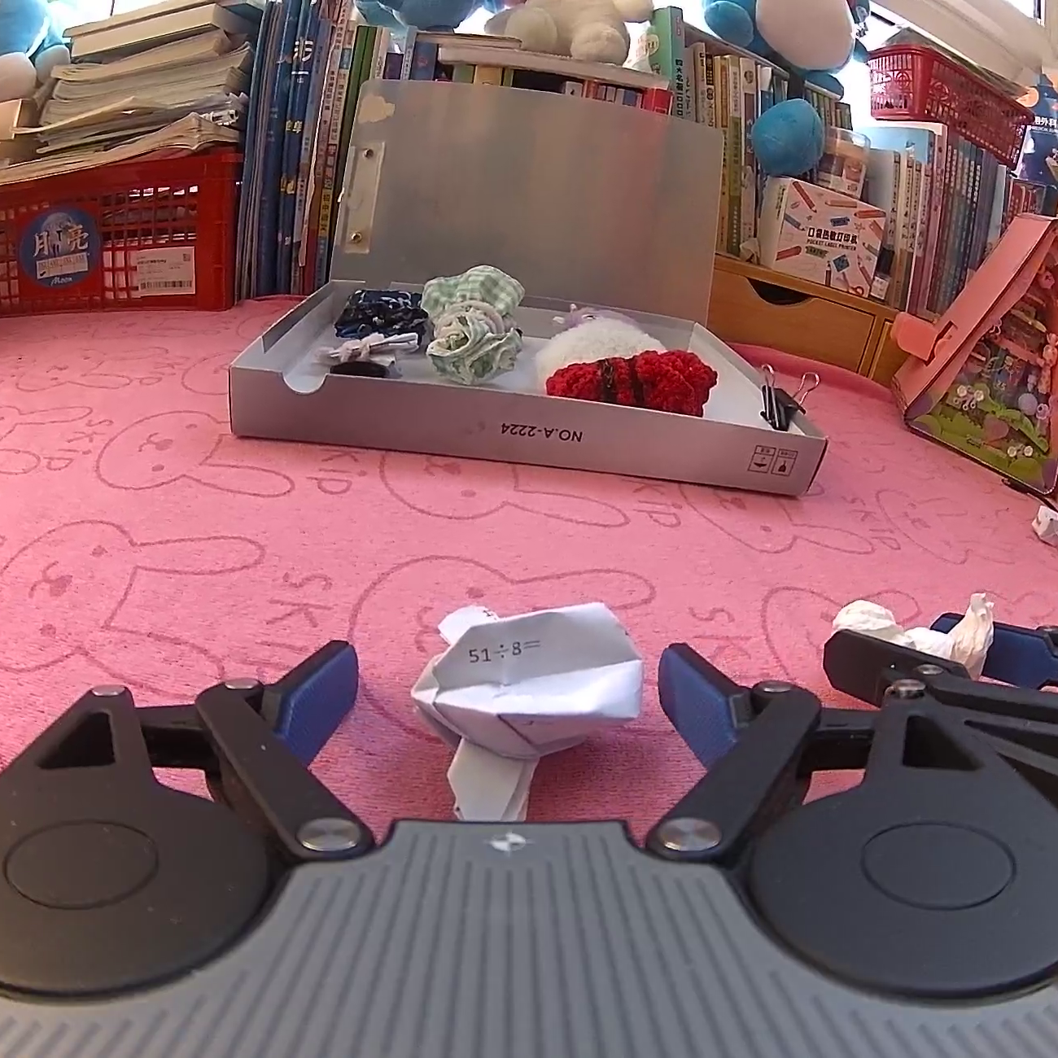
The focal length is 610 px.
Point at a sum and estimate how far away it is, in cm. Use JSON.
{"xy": [528, 679], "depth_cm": 13.2}
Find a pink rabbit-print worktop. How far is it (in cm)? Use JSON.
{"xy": [106, 528], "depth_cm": 19.7}
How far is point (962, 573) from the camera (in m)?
0.265
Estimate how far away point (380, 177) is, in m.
0.430
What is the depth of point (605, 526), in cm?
24.9
